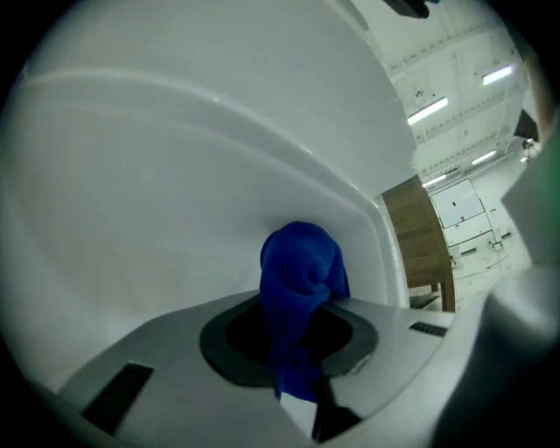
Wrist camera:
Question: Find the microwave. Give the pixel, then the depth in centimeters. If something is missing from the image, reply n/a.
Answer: n/a

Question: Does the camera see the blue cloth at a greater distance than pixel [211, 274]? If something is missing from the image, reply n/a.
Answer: No.

